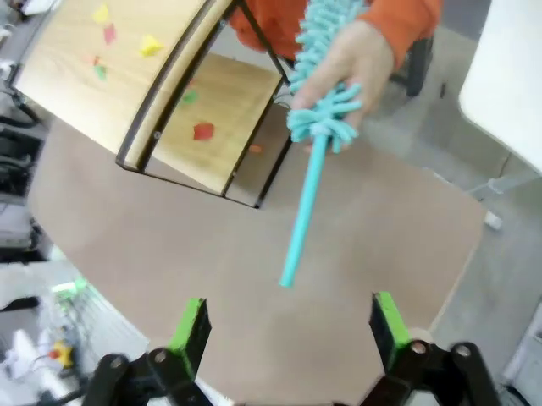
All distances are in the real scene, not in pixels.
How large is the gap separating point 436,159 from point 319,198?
102.9cm

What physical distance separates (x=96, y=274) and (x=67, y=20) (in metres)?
0.607

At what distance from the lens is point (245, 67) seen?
0.439m

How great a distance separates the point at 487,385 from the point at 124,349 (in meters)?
1.001

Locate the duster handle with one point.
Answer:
(305, 202)

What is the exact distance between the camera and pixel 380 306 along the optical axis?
123 millimetres

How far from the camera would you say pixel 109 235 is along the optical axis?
69.2 centimetres

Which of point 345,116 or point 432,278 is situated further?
point 432,278

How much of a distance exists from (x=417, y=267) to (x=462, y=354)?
460 millimetres

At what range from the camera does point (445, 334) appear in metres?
1.205

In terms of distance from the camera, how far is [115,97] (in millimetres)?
276

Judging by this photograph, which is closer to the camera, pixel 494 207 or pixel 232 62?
pixel 232 62

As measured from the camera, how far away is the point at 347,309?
1.708 feet

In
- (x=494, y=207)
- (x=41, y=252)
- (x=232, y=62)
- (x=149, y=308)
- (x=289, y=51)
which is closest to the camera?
(x=232, y=62)

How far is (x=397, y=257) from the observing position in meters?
0.503

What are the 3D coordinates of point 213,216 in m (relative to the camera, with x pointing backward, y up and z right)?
(-0.611, -0.013, -0.112)

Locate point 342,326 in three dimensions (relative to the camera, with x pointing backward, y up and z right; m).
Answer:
(-0.520, -0.213, 0.134)

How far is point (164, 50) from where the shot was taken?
26.3cm
